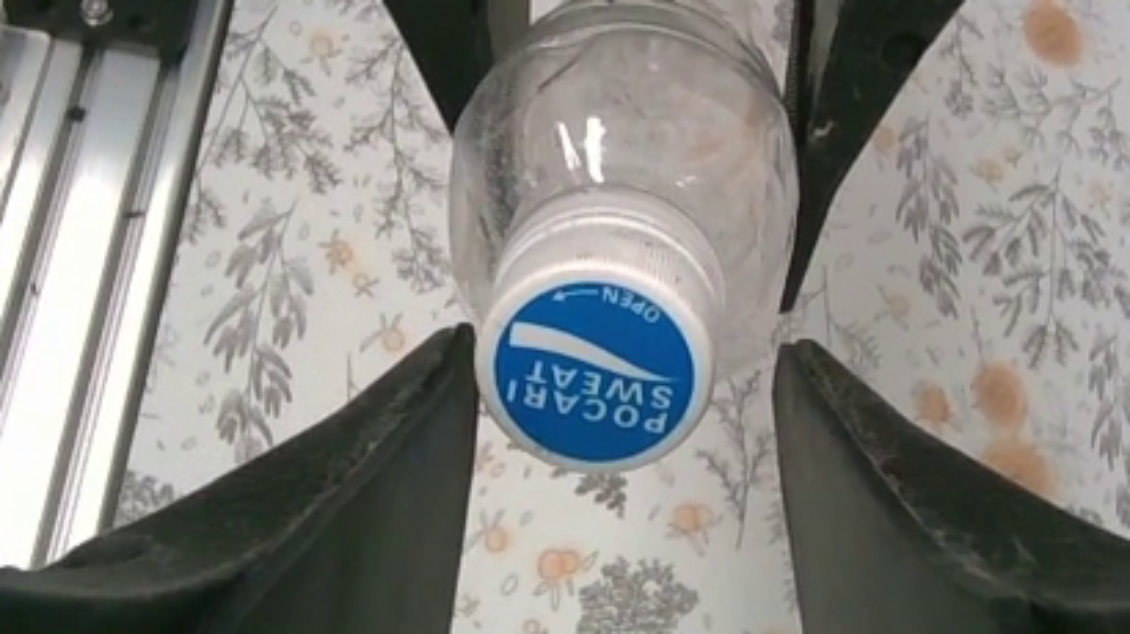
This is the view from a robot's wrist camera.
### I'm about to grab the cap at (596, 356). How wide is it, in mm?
27

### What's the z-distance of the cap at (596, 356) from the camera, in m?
0.131

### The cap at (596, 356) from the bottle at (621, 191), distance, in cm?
2.7

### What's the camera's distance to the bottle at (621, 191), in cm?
14.9

